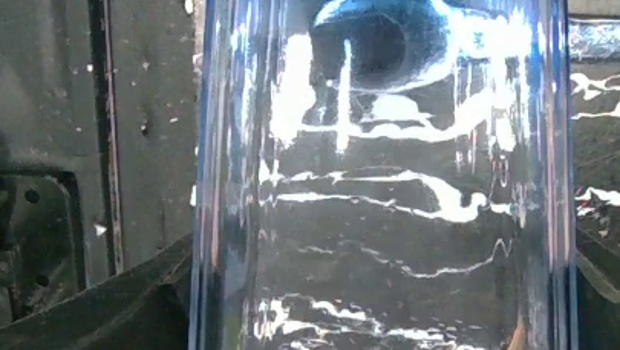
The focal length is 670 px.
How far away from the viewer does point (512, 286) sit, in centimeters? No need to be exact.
~9 centimeters

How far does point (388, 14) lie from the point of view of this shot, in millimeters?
~92 millimeters

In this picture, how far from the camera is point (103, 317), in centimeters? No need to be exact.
~8 centimeters

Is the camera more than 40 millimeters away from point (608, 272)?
yep

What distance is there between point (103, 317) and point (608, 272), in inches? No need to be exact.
~3 inches

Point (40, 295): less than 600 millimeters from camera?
yep

